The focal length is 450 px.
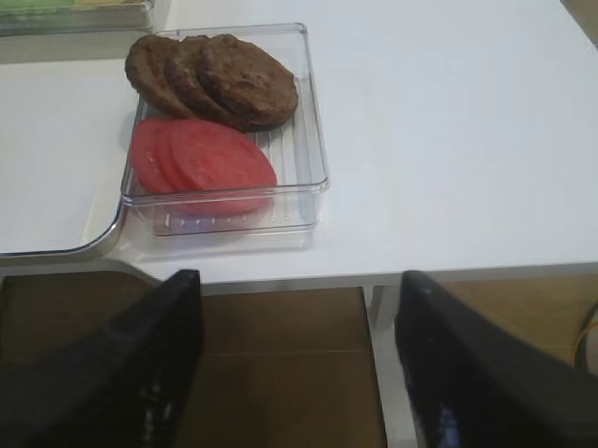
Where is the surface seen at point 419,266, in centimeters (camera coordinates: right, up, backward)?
(8.0, -3.9, -31.1)

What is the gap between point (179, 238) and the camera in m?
0.326

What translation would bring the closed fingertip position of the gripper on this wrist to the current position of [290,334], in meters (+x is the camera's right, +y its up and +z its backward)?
(-0.027, -0.275, -0.974)

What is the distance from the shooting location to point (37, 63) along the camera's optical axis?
452 mm

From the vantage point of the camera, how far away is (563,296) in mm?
1156

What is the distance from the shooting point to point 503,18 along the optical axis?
1.639 ft

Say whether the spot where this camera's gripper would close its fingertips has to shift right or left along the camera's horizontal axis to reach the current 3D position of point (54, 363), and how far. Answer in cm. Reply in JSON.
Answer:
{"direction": "left", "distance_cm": 3.8}

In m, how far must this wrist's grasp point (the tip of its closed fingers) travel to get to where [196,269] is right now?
0.202

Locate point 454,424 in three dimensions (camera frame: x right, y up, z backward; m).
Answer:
(0.028, -0.039, -0.083)

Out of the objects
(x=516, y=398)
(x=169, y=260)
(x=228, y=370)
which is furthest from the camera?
(x=228, y=370)

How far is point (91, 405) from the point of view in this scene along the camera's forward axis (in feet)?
0.201

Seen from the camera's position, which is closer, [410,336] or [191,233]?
[410,336]

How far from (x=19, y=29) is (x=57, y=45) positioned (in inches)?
1.46

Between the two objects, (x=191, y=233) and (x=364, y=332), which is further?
(x=364, y=332)

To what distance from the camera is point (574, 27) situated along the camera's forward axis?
488mm

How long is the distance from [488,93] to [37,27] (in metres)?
0.429

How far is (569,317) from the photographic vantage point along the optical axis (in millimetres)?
1127

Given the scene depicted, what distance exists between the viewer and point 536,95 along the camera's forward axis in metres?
0.420

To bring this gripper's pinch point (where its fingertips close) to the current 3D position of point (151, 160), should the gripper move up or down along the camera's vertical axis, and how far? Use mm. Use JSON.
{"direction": "up", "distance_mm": 58}

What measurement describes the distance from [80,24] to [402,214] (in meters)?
0.353

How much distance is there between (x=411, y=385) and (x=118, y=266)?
0.260m

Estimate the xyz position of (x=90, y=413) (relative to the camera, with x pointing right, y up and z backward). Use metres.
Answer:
(-0.028, -0.027, -0.061)

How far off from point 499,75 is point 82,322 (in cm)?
108.6

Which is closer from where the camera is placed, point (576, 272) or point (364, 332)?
point (576, 272)

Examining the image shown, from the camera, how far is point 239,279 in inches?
12.02

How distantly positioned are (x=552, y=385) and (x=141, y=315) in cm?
7.2

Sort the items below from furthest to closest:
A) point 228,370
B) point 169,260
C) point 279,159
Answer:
point 228,370 > point 279,159 > point 169,260
